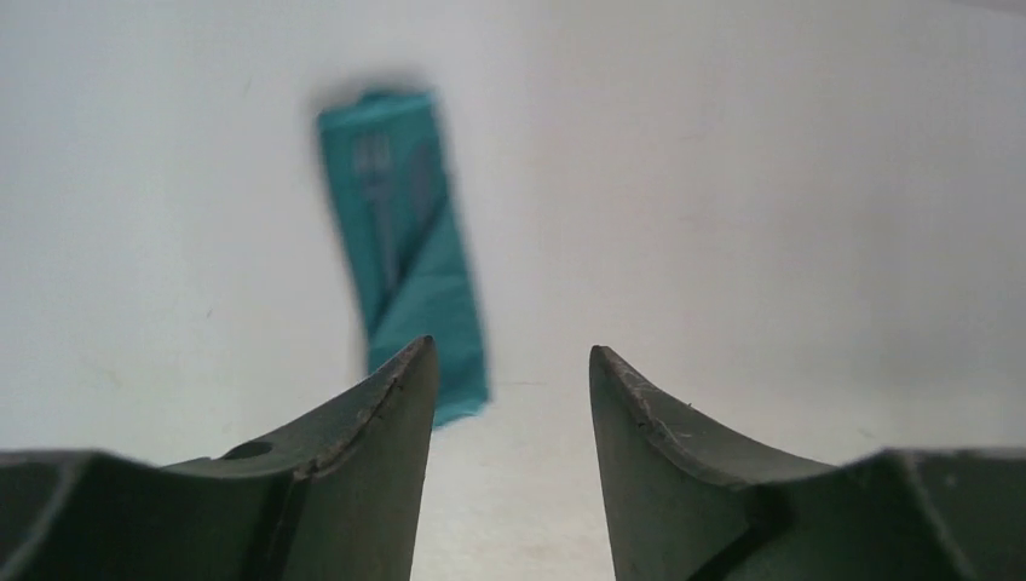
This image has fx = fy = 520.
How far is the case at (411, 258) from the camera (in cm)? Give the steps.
Real size ≈ 8.7 cm
Edges: (351, 271), (464, 247)
Size in the image = √((464 − 351)² + (271 − 247)²) = 116 px
Depth = focal length × real size / size in the image = 520 × 8.7 / 116 = 39.0 cm
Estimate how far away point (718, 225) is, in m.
0.475
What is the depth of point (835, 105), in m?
0.506
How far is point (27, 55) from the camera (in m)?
0.345
